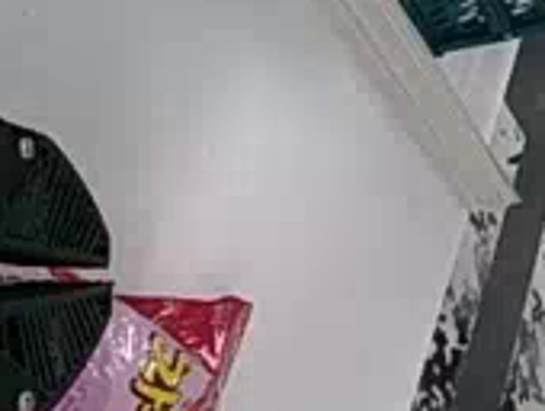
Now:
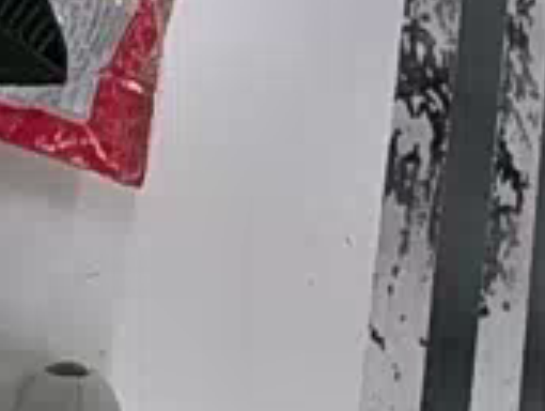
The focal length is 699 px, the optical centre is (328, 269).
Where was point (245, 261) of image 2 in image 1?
out of view
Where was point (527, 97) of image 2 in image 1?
[530, 400]
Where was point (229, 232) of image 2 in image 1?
out of view
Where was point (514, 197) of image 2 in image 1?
out of view
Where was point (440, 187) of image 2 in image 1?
out of view
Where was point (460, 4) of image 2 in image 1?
[477, 308]
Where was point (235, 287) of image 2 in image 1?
out of view
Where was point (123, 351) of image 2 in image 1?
out of view
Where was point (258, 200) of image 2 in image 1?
out of view
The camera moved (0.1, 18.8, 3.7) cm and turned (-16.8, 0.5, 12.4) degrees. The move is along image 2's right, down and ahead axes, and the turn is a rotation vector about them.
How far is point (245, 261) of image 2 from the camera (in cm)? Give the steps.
Match in image 1: out of view, so can't triangulate
Depth ≈ 37.8 cm
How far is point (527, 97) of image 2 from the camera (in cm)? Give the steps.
Match in image 1: (530, 400)
Lens distortion: small
Without the rotation = (530, 400) rotated by (16.8, -0.5, -12.4) degrees = (524, 149)
Disparity in y = 149 - 97 = 52 px
Pixels from centre = 149 - 269 = -120 px
Depth = (focal length * move down - pixels from centre * move ahead) / disparity = (699 * 18.8 - (-120) * 3.7) / 52 = (13141.2 - (-444)) / 52 = 13585.2 / 52 = 261.3 cm
